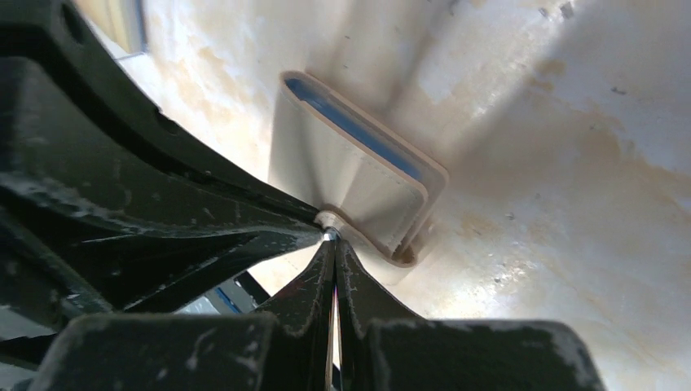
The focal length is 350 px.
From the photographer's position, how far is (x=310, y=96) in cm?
13.3

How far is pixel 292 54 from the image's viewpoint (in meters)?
0.144

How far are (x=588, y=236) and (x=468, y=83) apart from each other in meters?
0.057

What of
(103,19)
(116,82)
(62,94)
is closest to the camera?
(62,94)

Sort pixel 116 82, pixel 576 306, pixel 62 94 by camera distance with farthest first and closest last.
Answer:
pixel 576 306 → pixel 116 82 → pixel 62 94

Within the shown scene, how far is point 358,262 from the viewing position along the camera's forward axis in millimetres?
116

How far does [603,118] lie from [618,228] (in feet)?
0.105

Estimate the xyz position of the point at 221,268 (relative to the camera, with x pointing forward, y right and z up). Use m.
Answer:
(0.135, -0.048, -0.027)

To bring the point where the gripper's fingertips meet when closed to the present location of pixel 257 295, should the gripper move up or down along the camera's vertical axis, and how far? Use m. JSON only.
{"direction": "down", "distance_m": 0.071}

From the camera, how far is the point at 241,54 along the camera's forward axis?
16.5 cm

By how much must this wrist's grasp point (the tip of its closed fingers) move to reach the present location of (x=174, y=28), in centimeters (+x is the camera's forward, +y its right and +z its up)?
(4.4, -9.1, 11.4)

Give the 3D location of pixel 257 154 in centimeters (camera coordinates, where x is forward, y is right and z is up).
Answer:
(20.2, -5.1, 2.5)

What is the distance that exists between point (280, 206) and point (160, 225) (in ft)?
0.181

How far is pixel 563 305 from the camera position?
0.119m

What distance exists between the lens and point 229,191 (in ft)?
0.375

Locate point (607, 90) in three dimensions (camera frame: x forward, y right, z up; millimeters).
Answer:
(83, 62, 25)

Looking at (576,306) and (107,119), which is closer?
(107,119)

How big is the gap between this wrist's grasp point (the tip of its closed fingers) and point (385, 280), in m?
0.027

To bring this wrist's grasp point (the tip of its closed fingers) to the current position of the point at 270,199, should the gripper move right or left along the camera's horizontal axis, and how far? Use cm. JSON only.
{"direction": "left", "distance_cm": 2.4}

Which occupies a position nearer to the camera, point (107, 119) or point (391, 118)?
point (107, 119)

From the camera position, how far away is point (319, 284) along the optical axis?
9.5 centimetres

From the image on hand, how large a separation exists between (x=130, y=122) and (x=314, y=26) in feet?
0.249

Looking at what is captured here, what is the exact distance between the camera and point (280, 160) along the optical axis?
0.157 meters

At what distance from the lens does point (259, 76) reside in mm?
165

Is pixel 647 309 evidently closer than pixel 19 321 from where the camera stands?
No

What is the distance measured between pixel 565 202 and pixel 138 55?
0.262 m

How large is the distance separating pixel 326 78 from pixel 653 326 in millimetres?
135
